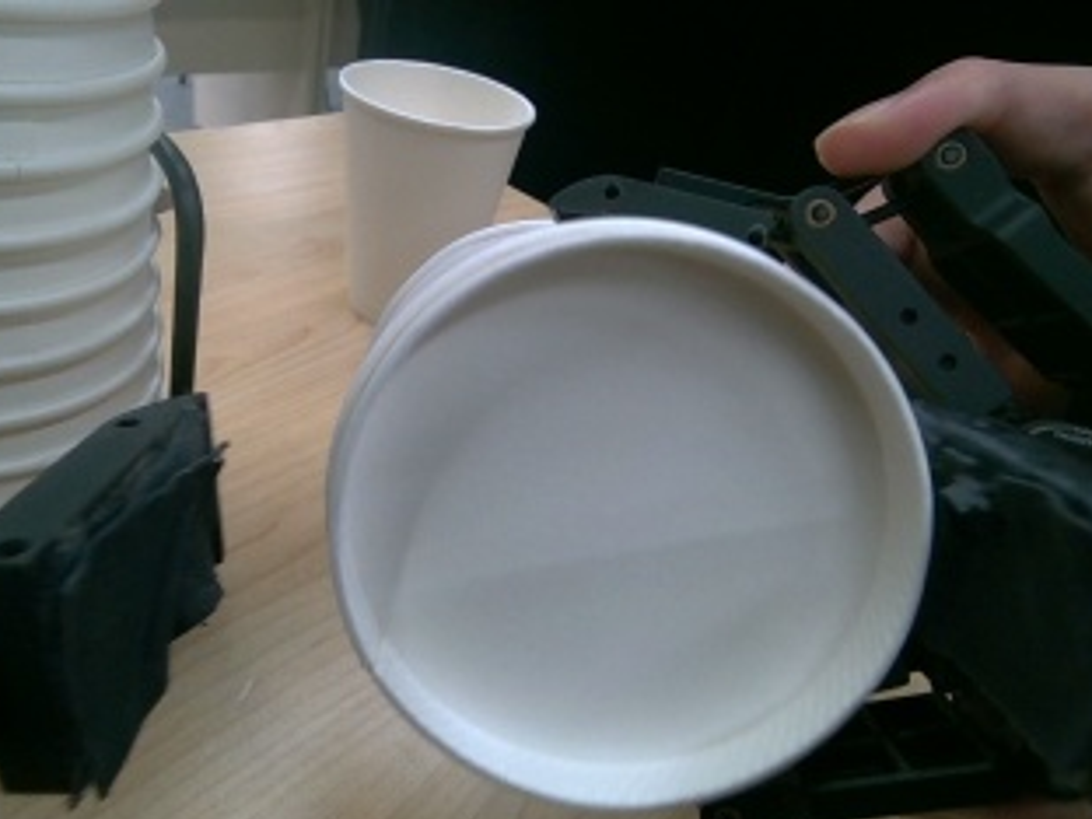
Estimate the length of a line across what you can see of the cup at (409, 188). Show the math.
True size ~ 7.1 cm
Edge pixels: (349, 191), (506, 184)
Size in pixels = sqrt((506 - 349)**2 + (191 - 184)**2) = 157 px
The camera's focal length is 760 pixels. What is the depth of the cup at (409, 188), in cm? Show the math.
Depth = focal length * true size / size in pixels = 760 * 7.1 / 157 = 34.4 cm
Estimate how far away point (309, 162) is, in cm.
53.2
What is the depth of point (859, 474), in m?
0.074
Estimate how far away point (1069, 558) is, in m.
0.070
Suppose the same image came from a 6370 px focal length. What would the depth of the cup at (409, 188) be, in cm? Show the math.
Depth = focal length * true size / size in pixels = 6370 * 7.1 / 157 = 288.1 cm
